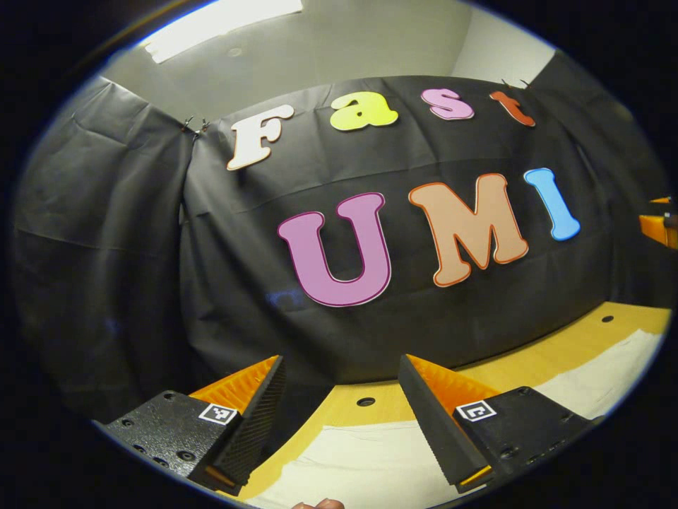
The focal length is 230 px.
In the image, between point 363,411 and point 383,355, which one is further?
point 383,355

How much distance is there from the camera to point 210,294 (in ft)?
2.030

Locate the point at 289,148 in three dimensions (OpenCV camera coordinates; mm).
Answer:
(-154, -371, 612)

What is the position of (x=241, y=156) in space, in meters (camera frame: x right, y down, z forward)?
(-0.319, -0.362, 0.623)

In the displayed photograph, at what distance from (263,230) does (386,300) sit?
0.399m

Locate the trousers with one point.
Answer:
[365,464]

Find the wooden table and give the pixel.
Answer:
[548,360]

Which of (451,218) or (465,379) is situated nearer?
(465,379)

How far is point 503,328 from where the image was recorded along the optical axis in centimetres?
49.8

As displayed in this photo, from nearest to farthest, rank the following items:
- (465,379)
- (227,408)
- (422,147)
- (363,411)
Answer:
(227,408) < (465,379) < (363,411) < (422,147)

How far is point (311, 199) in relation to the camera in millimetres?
597

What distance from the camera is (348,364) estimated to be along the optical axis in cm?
59.3

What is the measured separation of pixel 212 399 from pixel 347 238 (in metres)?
0.531

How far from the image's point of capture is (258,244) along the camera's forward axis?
0.611 m

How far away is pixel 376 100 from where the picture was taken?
585 millimetres

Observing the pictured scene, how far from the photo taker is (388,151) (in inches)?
22.28

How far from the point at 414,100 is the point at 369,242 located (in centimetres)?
57.3

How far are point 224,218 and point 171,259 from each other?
24.4 cm

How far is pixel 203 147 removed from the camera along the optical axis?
636mm
